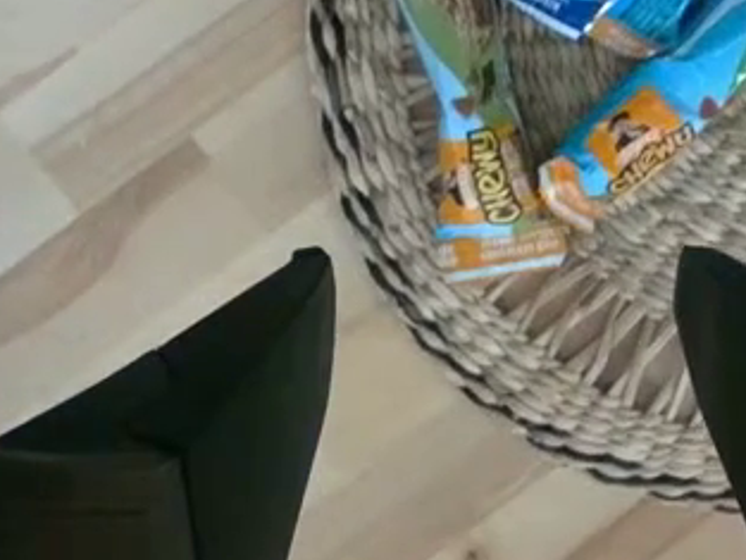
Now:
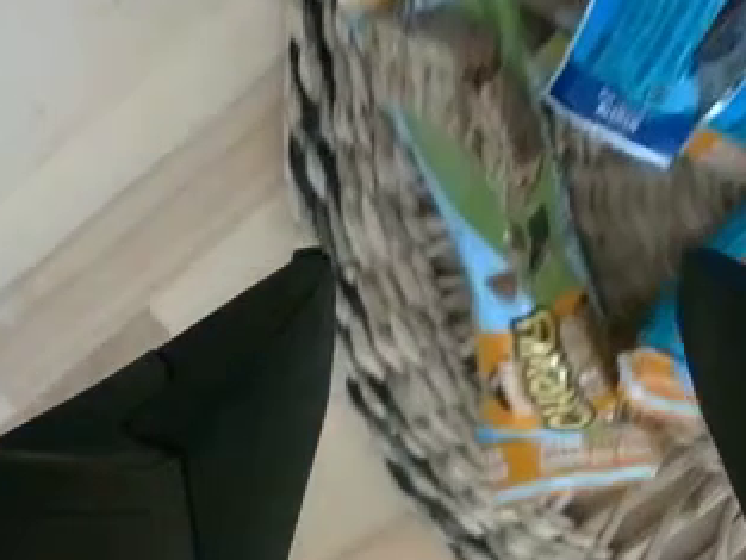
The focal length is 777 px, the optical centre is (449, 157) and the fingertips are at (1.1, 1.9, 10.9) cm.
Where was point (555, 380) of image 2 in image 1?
[496, 180]
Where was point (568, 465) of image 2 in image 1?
[501, 256]
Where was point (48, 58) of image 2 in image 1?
out of view
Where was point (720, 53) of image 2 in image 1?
out of view
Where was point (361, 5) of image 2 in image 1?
out of view
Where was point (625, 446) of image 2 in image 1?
[541, 242]
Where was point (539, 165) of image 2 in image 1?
[490, 33]
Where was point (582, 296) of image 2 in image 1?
[516, 130]
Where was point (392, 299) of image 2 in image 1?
[379, 134]
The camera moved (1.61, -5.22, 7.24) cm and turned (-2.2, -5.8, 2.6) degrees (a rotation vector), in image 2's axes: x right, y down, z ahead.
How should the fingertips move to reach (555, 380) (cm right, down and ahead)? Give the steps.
In image 1: (496, 180)
Lens distortion: small
With the camera's turn undone = (496, 180) rotated by (2.2, 5.8, -2.6) degrees = (576, 146)
Disparity in y = 146 - 380 = -234 px
Pixels from centre = 146 - 157 = -11 px
Depth = (focal length * move down - pixels from centre * move ahead) / disparity = (777 * (-5.22) - (-11) * 7.24) / (-234) = (-4055.94 - (-79.64)) / (-234) = -3976.3 / (-234) = 17.0 cm
Right of the camera = (x - centre x) * depth / focal length = (555 - 449) * 17.0 / 777 = 2.3 cm
Down from the camera = (y - centre y) * depth / focal length = (380 - 157) * 17.0 / 777 = 4.9 cm
From the fingertips = (right, down, depth) - fingertips = (2.3, 4.9, 17.0) - (1.1, 1.9, 10.9) = (1.2, 3.0, 6.1) cm
Would the fingertips close on that exact spot? no
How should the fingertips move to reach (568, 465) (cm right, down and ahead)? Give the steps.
In image 1: (501, 256)
Lens distortion: small
With the camera's turn undone = (501, 256) rotated by (2.2, 5.8, -2.6) degrees = (584, 223)
Disparity in y = 223 - 465 = -242 px
Pixels from centre = 223 - 157 = 66 px
Depth = (focal length * move down - pixels from centre * move ahead) / disparity = (777 * (-5.22) - 66 * 7.24) / (-242) = (-4055.94 - 477.84) / (-242) = -4533.78 / (-242) = 18.7 cm
Right of the camera = (x - centre x) * depth / focal length = (568 - 449) * 18.7 / 777 = 2.9 cm
Down from the camera = (y - centre y) * depth / focal length = (465 - 157) * 18.7 / 777 = 7.4 cm
From the fingertips = (right, down, depth) - fingertips = (2.9, 7.4, 18.7) - (1.1, 1.9, 10.9) = (1.8, 5.5, 7.8) cm
Would the fingertips close on that exact spot? no
